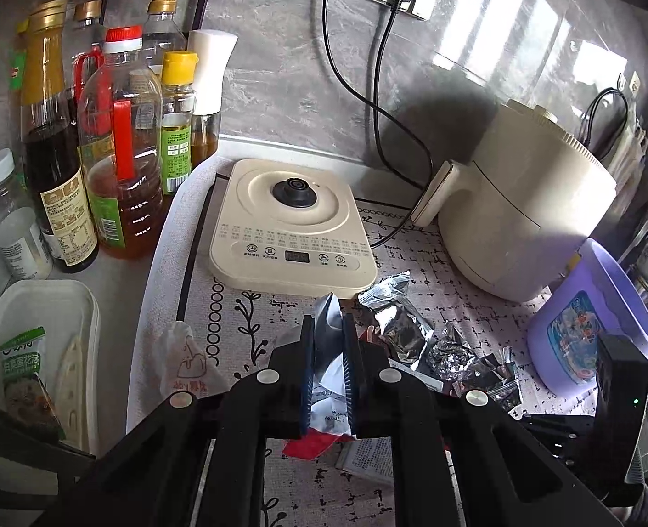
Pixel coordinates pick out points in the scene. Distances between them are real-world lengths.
Input: how far apart point [418, 219] and point [247, 257]
Output: Just about 25.4 cm.
Input: which of point [338, 459] and point [247, 257] does the camera see from farther away
Output: Point [247, 257] is the farther one.
Input: Range to point [466, 307]?
Output: Point [466, 307] sits about 33.9 cm away.
Input: Which is further off, point [298, 260] or point [451, 240]?
Output: That would be point [451, 240].
Input: I'm wondering how far point [451, 240] is from point [326, 263].
Output: 21.9 cm or so.
